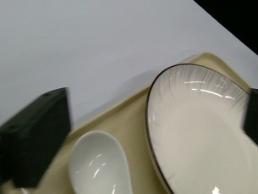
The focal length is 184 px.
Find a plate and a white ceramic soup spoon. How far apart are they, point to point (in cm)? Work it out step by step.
Plate: at (207, 130), depth ≈ 21.6 cm
White ceramic soup spoon: at (100, 164), depth ≈ 13.0 cm
Difference in the image plane ≈ 10.9 cm
Depth difference = 21.6 - 13.0 = 8.6 cm
Distance = √(difference in the image plane² + depth difference²) = √(10.9² + 8.6²) = 13.9 cm
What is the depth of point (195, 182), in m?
0.171
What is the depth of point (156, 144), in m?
0.177
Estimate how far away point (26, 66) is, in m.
0.171
